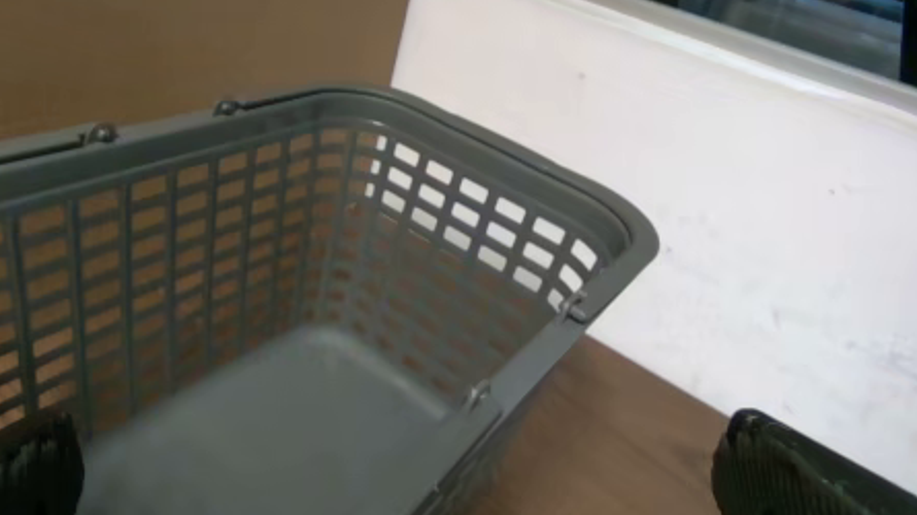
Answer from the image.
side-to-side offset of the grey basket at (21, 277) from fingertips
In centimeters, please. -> left 21.8 centimeters
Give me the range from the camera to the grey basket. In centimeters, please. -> 38.9 centimeters
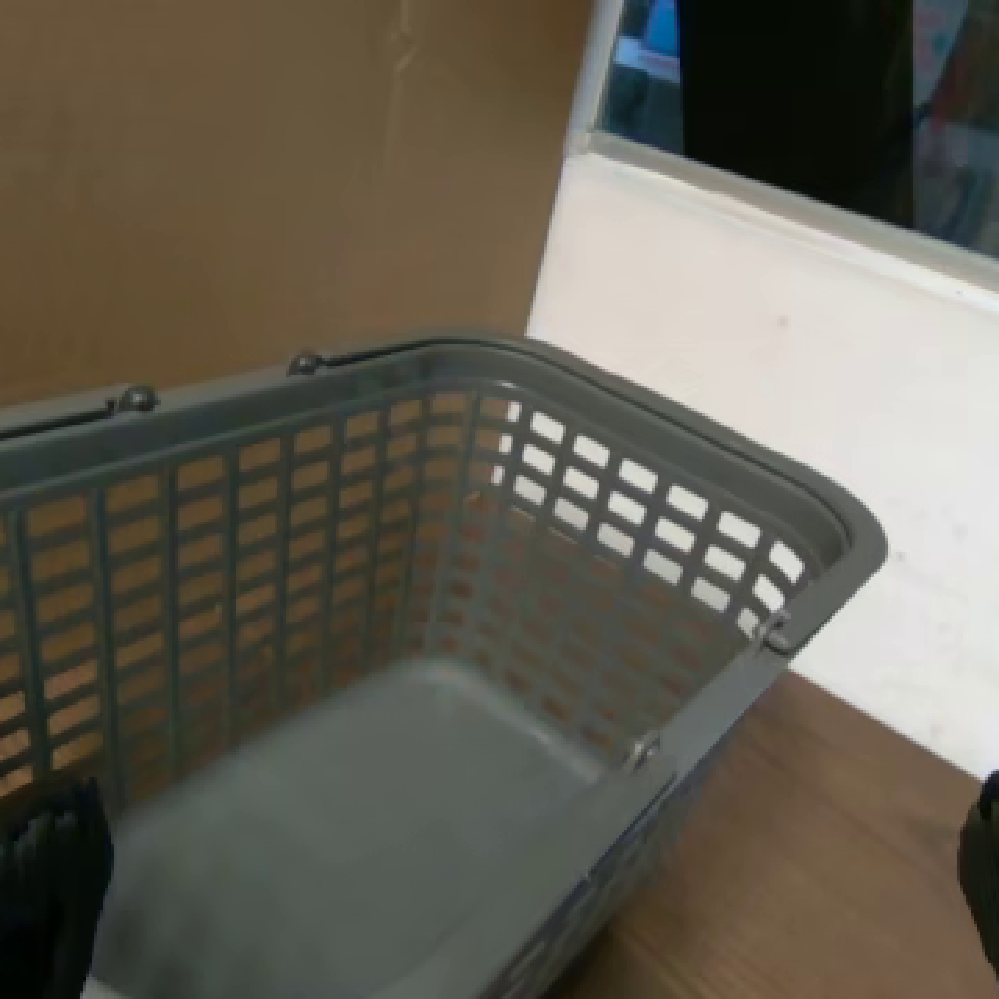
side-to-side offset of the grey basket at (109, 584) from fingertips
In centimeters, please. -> left 19.9 centimeters
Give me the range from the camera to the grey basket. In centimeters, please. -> 42.4 centimeters
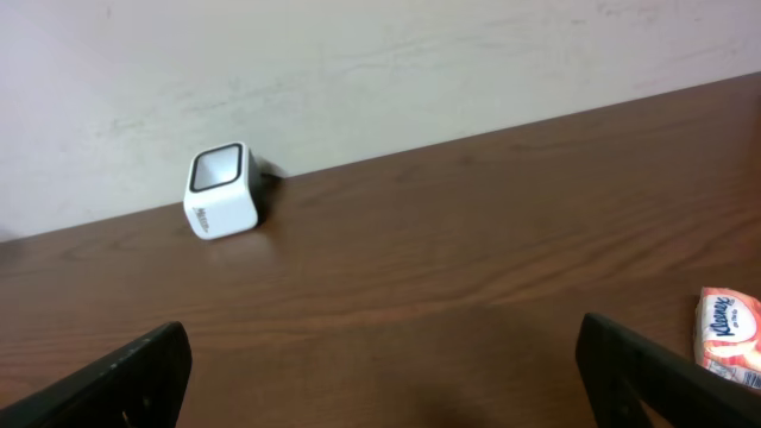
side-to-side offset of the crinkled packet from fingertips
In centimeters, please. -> right 20.1 centimeters
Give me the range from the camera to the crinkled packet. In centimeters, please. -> 22.0 centimeters
